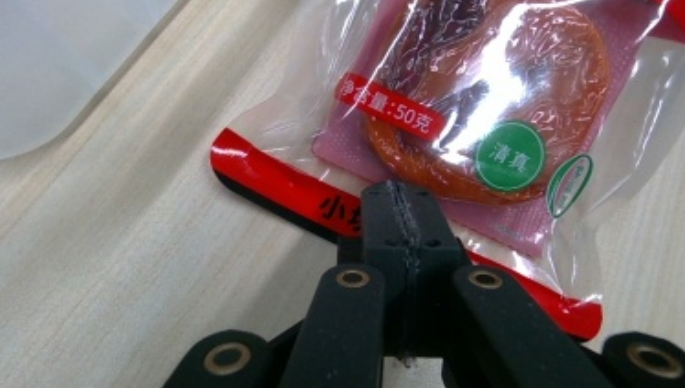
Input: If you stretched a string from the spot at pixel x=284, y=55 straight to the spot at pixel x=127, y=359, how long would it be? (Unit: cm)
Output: 9.7 centimetres
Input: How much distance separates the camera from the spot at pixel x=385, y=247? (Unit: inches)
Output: 2.8 inches
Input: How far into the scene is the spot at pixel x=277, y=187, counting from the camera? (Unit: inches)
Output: 4.5 inches
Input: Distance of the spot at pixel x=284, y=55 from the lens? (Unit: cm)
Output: 13.0 centimetres
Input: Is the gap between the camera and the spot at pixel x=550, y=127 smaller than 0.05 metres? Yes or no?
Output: no
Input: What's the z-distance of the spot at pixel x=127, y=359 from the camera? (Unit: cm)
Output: 9.9 centimetres
